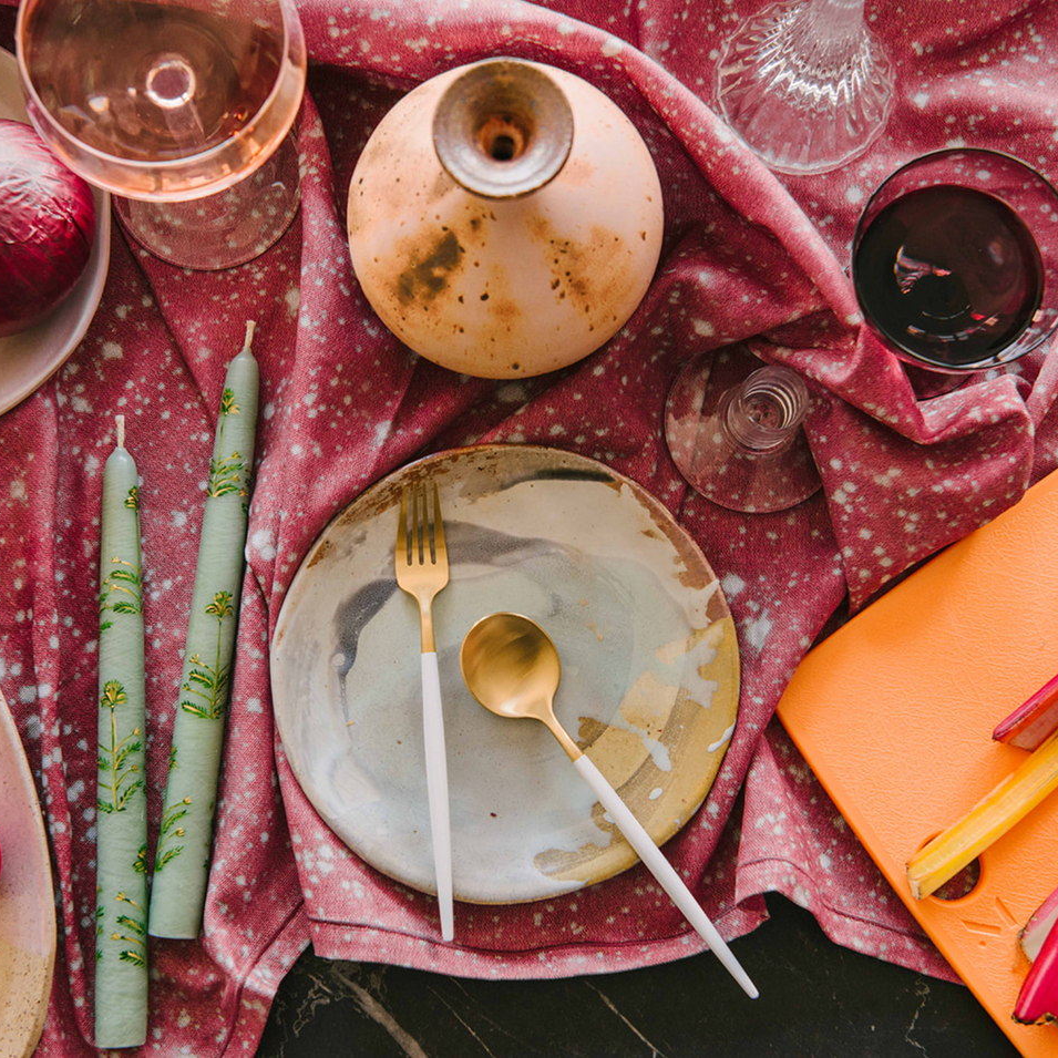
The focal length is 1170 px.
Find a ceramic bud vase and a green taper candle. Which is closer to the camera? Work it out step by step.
Ceramic bud vase: pixel (506, 219), depth ≈ 40.4 cm
Green taper candle: pixel (120, 766), depth ≈ 49.7 cm
Depths: 40.4 < 49.7
Answer: ceramic bud vase
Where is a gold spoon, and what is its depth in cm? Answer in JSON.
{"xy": [530, 694], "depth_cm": 49.3}
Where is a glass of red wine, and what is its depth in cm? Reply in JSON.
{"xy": [965, 259], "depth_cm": 48.3}
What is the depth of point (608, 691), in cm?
50.6
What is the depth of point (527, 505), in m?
0.505
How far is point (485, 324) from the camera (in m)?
0.428
